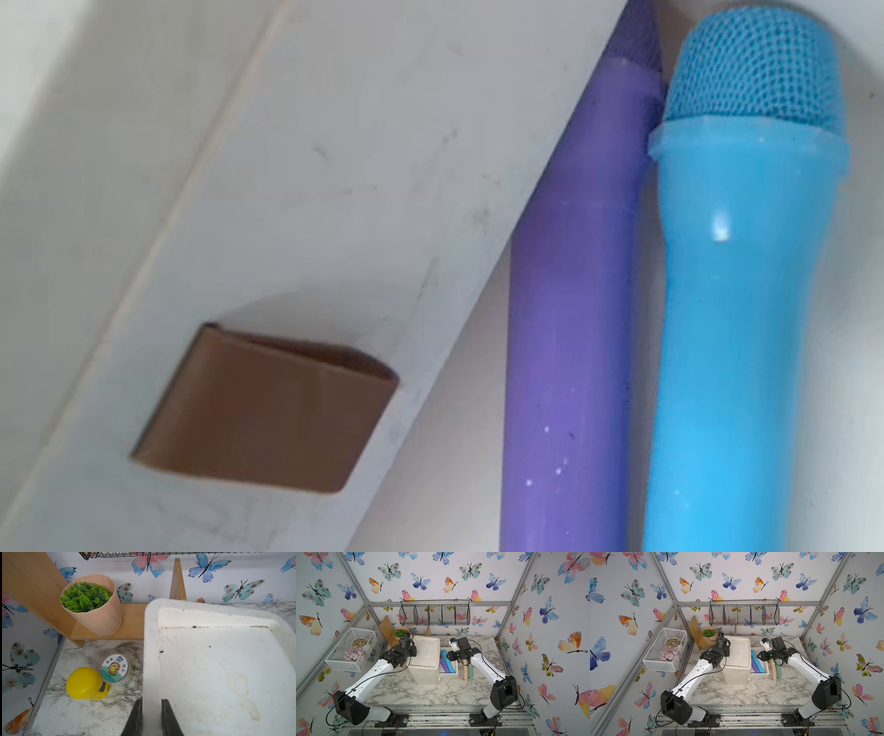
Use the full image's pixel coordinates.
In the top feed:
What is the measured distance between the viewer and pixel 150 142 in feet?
0.318

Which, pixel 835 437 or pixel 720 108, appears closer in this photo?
pixel 720 108

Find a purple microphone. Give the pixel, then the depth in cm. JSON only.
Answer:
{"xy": [563, 425], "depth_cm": 19.0}

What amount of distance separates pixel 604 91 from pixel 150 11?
120 millimetres

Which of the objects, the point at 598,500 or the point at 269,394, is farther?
the point at 598,500

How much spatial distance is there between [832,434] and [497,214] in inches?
4.26

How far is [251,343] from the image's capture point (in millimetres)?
119

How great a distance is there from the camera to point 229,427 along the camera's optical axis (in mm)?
122

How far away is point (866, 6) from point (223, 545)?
6.50 inches

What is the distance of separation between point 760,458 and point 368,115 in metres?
0.115

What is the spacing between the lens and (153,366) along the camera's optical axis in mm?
113

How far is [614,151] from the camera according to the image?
0.614 ft

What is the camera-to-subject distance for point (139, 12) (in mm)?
89

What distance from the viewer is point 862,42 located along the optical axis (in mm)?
168

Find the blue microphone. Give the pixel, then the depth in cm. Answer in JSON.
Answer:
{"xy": [730, 369], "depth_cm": 16.7}

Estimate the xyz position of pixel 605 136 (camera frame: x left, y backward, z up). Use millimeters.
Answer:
(-42, -186, 33)

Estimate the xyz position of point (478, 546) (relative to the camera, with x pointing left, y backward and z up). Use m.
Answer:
(-0.013, -0.232, -0.075)

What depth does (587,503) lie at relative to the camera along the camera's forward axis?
0.619 ft

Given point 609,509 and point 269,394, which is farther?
point 609,509
